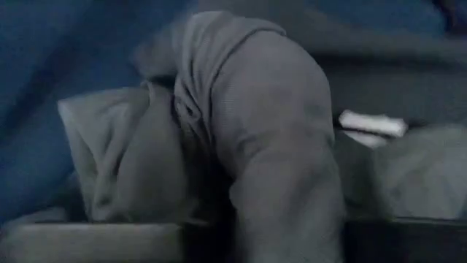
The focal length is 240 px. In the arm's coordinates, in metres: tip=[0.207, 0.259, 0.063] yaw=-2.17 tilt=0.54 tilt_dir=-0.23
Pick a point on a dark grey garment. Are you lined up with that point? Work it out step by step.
Dark grey garment: at (270, 125)
Going straight down, the gripper lands at: (257, 174)
Gap right in the image ≈ 0.008 m
Gap up in the image ≈ 0.016 m
Image right, in the arm's axes = (cos(yaw), sin(yaw)) = (cos(-2.17), sin(-2.17)) = (-0.564, -0.826)
Image up, in the arm's axes = (-sin(yaw), cos(yaw)) = (0.826, -0.564)
Move = gap right * image right + gap up * image up = 0.008 * (-0.564, -0.826) + 0.016 * (0.826, -0.564) = (0.009, -0.016) m
Goal = tip + move = (0.207, 0.259) + (0.009, -0.016) = (0.216, 0.243) m
Distance to move = sqrt(0.009^2 + (-0.016)^2) = 0.018 m
Lined up (within 0.02 m)? 0.018 < 0.02, so yes
